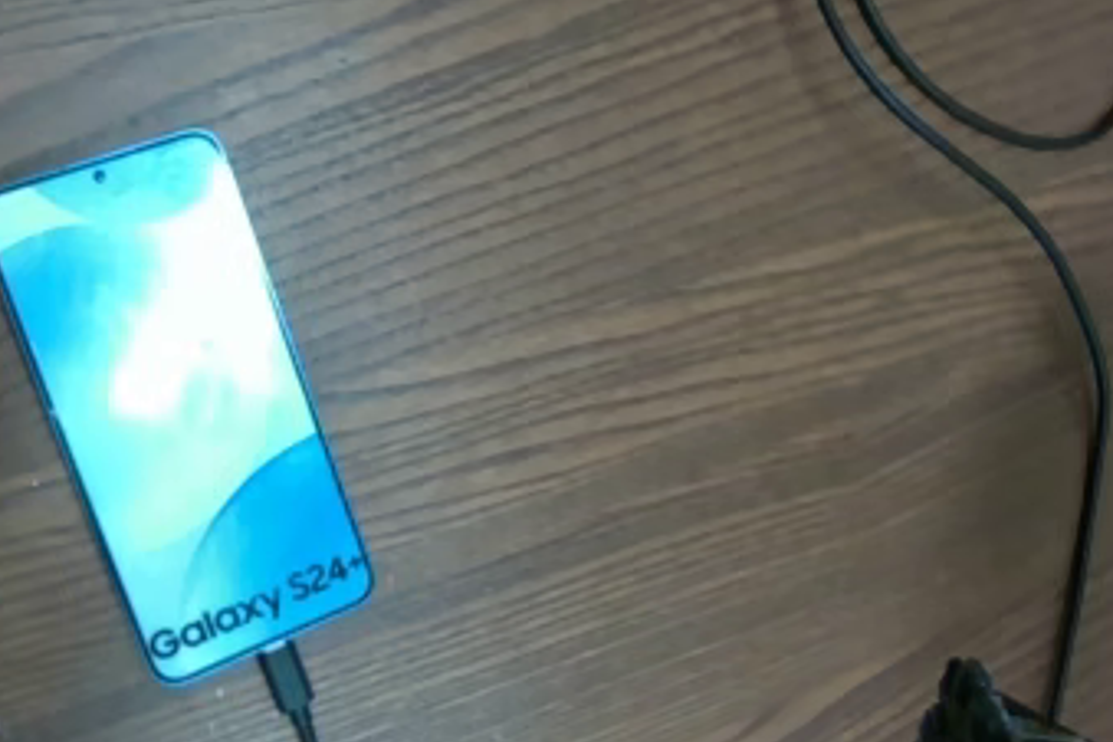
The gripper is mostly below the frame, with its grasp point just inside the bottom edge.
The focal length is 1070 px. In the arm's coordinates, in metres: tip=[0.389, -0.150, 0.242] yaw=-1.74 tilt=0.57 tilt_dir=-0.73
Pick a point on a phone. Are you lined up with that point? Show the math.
Phone: at (119, 238)
Going straight down, the gripper lands at: (164, 479)
Error right in the picture ≈ -0.014 m
Error up in the picture ≈ 0.073 m
Picture right, in the arm's axes = (cos(yaw), sin(yaw)) = (cos(-1.74), sin(-1.74)) = (-0.168, -0.986)
Picture up, in the arm's axes = (-sin(yaw), cos(yaw)) = (0.986, -0.168)
Move = error right × picture right + error up × picture up = -0.014 × (-0.168, -0.986) + 0.073 × (0.986, -0.168) = (0.074, 0.002) m
New position = tip + move = (0.389, -0.150) + (0.074, 0.002) = (0.463, -0.148) m
Distance to move = √(0.074² + 0.002²) = 0.074 m
Lined up (within 0.02 m)? 0.074 ≥ 0.02, so no
